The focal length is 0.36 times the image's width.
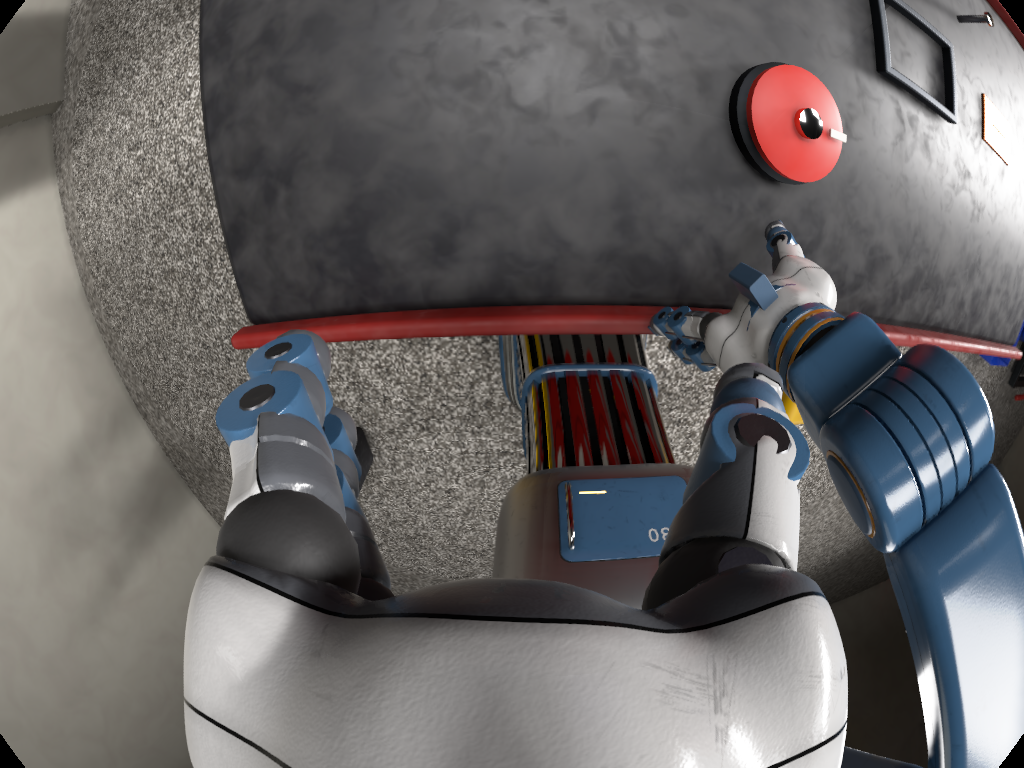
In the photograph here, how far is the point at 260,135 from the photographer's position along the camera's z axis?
0.825 ft

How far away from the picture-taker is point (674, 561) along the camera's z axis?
0.056 metres

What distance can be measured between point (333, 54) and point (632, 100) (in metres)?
0.267

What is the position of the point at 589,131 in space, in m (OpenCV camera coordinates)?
(0.064, -0.210, 0.257)

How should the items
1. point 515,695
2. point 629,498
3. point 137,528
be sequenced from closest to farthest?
point 515,695 → point 629,498 → point 137,528

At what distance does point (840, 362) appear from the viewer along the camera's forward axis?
13.2 cm

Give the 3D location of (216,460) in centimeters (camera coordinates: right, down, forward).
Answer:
(-193.8, 50.2, 188.0)

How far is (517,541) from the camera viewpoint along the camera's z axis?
0.434m

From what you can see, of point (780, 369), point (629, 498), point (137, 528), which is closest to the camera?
point (780, 369)

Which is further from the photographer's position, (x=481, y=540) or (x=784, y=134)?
(x=481, y=540)

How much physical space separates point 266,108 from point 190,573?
3476 millimetres

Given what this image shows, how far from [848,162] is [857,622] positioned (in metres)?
6.638

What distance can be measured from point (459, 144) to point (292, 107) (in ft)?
0.570

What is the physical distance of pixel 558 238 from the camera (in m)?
0.314

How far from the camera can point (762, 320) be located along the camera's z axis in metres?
0.190

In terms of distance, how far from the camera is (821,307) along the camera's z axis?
0.159 m

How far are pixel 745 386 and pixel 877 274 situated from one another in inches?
17.72

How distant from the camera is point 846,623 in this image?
3.037 m

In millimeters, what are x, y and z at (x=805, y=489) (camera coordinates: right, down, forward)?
(1828, 657, 1760)

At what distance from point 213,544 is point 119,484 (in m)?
1.122

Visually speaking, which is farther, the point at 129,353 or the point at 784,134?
the point at 129,353

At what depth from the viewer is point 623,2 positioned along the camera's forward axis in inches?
7.19

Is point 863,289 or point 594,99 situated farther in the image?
point 863,289
